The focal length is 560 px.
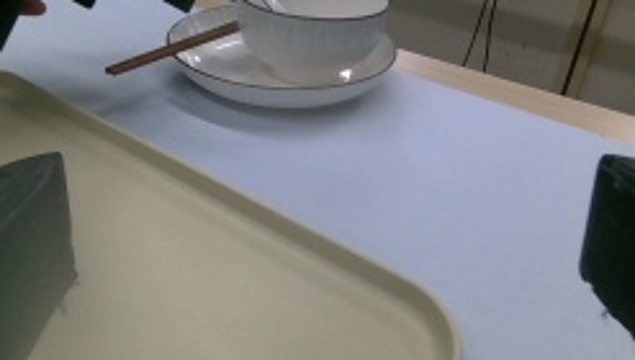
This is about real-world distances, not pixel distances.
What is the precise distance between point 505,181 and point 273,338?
0.185 metres

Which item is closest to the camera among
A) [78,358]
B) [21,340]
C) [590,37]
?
[21,340]

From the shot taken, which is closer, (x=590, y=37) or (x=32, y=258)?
(x=32, y=258)

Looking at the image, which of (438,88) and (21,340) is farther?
(438,88)

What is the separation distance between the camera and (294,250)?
0.889ft

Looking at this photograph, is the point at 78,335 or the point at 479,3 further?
the point at 479,3

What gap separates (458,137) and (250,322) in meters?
0.215

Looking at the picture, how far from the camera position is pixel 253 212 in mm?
284

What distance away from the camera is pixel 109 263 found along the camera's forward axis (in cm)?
25.4

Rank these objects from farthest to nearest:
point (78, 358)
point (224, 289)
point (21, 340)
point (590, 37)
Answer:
point (590, 37) → point (224, 289) → point (78, 358) → point (21, 340)

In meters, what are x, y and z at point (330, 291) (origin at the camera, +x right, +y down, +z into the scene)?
(0.005, 0.049, 0.253)

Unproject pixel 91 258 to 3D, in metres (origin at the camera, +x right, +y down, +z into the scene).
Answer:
(-0.106, 0.037, 0.256)

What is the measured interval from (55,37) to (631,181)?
1.654 feet

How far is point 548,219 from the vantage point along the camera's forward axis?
1.040 feet

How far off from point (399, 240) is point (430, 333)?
2.53 inches

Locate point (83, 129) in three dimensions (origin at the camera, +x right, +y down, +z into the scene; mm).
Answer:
(-148, -32, 341)

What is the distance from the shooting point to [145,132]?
359 mm

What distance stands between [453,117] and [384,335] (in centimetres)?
21.8

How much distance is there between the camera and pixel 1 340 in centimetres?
6.8

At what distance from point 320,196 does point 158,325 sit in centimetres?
12.2

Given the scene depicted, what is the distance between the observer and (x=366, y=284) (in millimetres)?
255

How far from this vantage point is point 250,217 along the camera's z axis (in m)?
0.284

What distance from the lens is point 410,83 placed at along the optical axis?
0.451m
